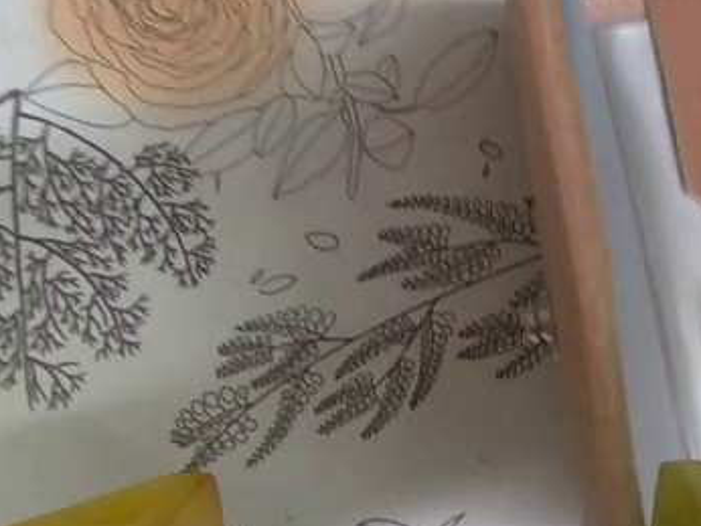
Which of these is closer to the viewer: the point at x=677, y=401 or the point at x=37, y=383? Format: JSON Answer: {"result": "point at x=37, y=383"}
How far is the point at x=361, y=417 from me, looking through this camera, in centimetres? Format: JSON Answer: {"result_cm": 13.3}
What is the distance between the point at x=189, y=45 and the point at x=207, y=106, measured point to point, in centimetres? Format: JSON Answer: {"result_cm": 1.0}
